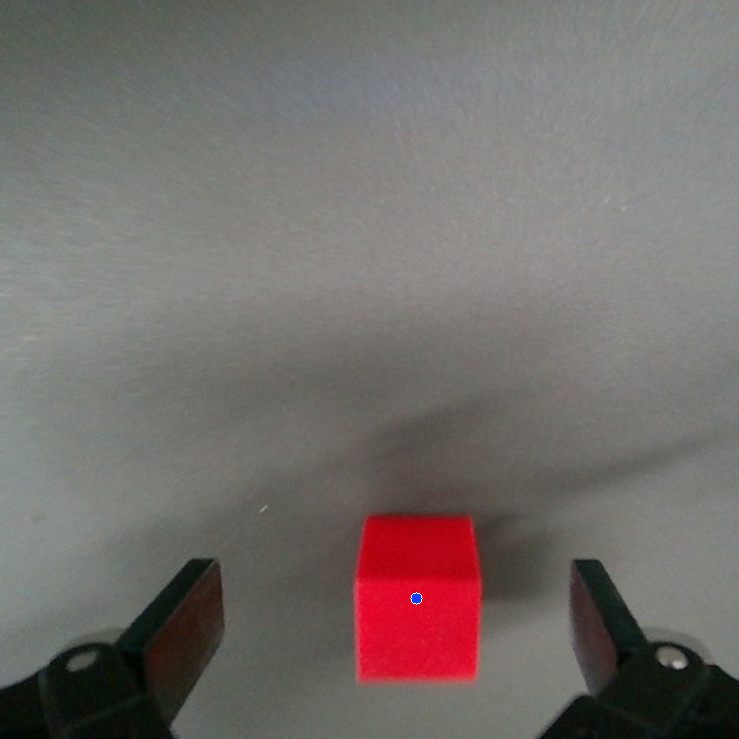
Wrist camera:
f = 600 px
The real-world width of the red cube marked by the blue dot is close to 0.033 metres.
